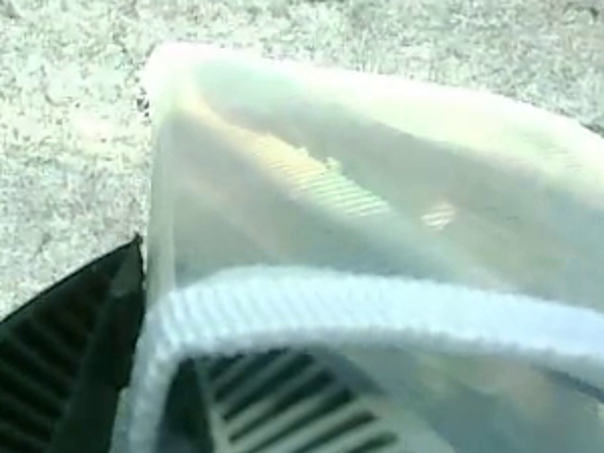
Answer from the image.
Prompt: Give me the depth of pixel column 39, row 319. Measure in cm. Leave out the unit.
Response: 11.6

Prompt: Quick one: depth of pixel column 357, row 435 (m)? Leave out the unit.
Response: 0.098

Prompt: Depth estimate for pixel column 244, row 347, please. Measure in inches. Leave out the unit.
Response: 4.3

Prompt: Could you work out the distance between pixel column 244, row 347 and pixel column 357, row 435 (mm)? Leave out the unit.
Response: 18

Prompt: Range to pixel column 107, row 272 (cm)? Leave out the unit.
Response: 13.1

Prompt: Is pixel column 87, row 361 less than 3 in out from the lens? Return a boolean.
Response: False

